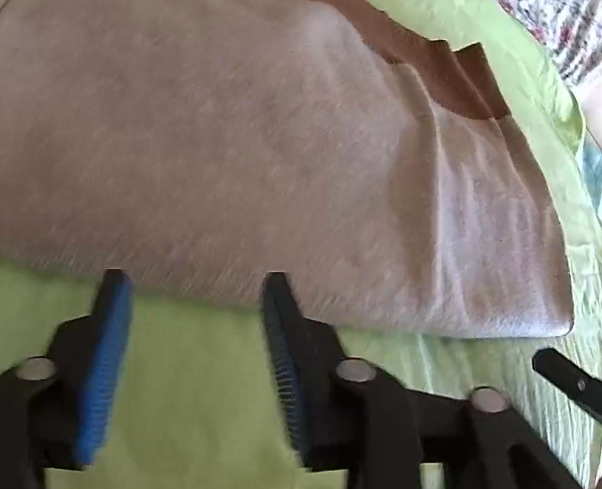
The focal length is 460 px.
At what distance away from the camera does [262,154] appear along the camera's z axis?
7.83 inches

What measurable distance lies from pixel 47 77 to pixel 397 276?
0.598ft

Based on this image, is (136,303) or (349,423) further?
(136,303)

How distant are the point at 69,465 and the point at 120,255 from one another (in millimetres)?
87

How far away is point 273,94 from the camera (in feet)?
0.68

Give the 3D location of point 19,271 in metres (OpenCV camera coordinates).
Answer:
(-0.082, 0.011, 0.118)

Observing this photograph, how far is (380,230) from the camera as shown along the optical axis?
0.763ft

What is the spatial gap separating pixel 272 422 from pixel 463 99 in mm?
360

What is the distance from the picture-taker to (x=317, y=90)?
0.748 feet

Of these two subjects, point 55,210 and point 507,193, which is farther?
point 507,193

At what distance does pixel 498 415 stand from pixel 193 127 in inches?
5.94

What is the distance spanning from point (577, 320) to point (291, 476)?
1.459ft

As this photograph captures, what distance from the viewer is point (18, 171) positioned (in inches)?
4.80

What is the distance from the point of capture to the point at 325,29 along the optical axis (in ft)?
0.81

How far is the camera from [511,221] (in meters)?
0.36

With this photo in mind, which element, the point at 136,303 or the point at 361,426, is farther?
the point at 136,303

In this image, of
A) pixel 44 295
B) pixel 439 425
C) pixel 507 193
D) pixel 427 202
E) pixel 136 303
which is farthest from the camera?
pixel 507 193

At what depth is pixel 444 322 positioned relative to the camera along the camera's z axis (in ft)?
0.83

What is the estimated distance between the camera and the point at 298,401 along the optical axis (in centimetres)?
8.4

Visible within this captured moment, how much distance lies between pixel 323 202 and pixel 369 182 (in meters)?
0.04

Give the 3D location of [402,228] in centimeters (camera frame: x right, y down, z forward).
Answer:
(5.5, -0.7, 24.4)

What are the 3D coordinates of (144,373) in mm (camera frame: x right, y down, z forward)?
(-48, 43, 138)

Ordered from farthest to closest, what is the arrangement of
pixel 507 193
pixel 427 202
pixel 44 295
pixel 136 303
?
pixel 507 193
pixel 427 202
pixel 136 303
pixel 44 295
